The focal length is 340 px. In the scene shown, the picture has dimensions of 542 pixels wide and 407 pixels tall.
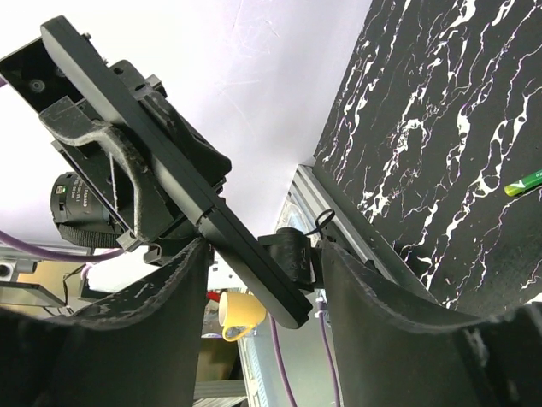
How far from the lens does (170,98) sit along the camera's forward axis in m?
0.63

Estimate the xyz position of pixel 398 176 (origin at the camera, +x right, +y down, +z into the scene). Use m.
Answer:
(0.174, -0.037, 0.454)

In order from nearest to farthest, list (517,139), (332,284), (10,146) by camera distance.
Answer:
1. (332,284)
2. (517,139)
3. (10,146)

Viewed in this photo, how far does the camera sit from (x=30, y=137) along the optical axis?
0.61 metres

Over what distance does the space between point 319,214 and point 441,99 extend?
30.3 centimetres

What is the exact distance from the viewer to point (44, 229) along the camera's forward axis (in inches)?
28.20

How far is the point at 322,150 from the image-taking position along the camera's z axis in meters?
0.68

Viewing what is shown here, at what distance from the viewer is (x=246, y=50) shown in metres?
0.61

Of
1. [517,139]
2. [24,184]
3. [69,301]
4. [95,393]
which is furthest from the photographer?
[69,301]

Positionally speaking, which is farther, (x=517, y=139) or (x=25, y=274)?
(x=25, y=274)

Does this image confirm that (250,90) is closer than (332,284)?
No

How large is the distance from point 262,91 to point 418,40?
11.78 inches

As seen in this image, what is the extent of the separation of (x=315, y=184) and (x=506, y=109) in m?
0.39

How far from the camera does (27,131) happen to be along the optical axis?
608 mm

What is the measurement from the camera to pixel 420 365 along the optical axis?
5.3 centimetres

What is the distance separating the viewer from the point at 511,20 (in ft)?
1.09

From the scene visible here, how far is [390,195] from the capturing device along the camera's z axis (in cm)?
46.4

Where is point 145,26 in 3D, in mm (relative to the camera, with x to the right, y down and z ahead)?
(-210, -297, 562)

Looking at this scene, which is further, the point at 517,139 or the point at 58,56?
the point at 517,139

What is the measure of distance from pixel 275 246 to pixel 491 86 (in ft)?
1.01

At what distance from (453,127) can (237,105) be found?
0.41 m

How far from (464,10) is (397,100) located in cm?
12.8

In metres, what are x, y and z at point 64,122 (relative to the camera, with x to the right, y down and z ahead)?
(-0.115, -0.045, 0.186)
